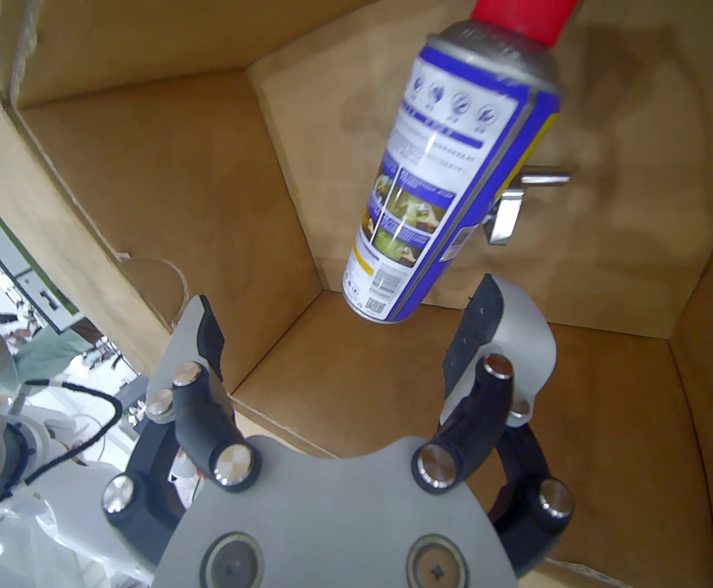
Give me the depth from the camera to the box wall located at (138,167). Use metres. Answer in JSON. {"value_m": 0.149}
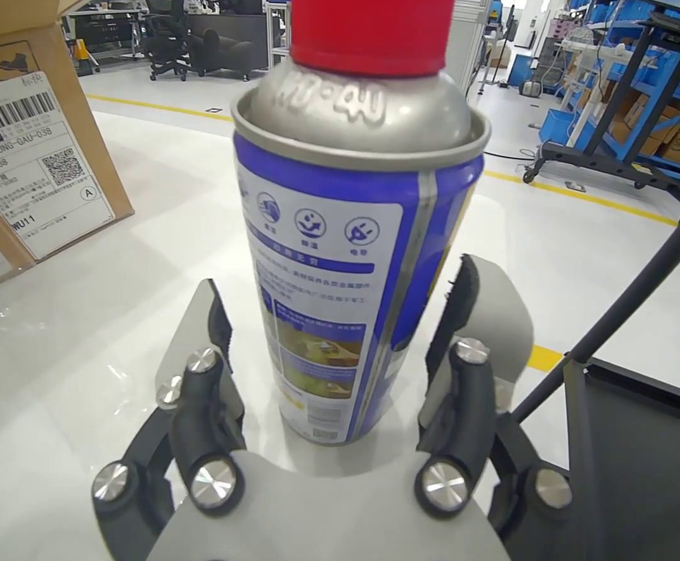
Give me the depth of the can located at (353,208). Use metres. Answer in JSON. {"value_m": 0.066}
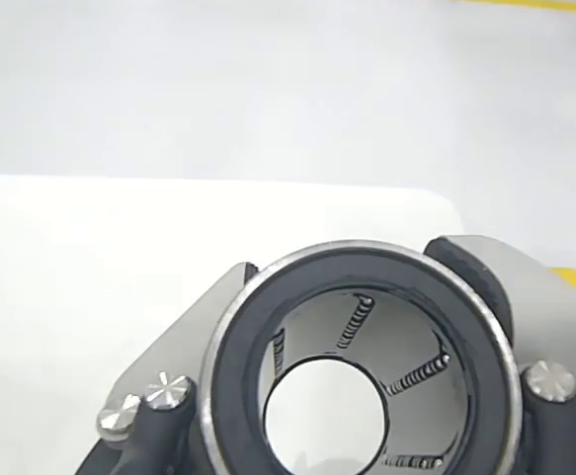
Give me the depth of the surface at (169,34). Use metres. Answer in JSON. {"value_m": 1.851}
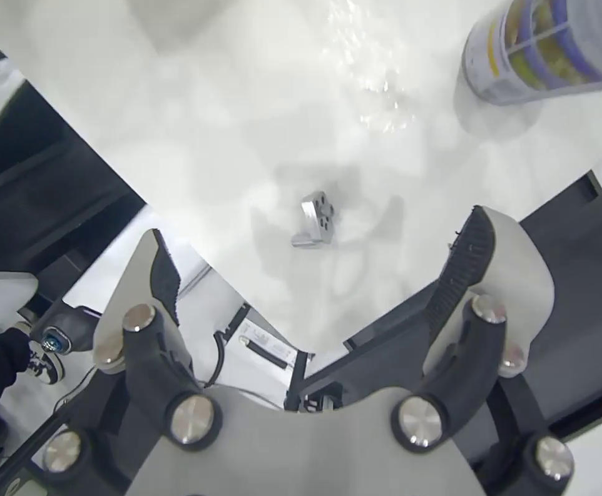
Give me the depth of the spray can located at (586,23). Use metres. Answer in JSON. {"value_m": 0.081}
